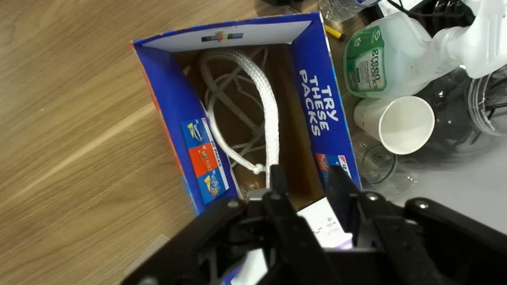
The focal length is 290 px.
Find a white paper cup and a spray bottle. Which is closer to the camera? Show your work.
White paper cup: at (395, 119), depth: about 46.4 cm
Spray bottle: at (397, 58), depth: about 38.7 cm
Depths: 38.7 < 46.4
Answer: spray bottle
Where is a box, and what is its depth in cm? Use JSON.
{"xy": [315, 147], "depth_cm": 35.4}
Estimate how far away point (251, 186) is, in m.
0.508
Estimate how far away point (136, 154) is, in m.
0.465
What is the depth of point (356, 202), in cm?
13.1
